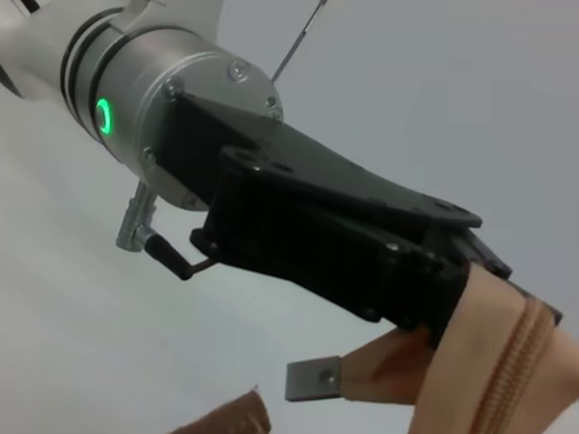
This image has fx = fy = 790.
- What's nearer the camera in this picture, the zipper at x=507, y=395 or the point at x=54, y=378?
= zipper at x=507, y=395
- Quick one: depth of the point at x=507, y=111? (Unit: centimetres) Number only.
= 64.5
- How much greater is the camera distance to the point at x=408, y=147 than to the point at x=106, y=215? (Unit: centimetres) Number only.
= 10.3
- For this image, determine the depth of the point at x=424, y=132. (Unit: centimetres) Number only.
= 66.8
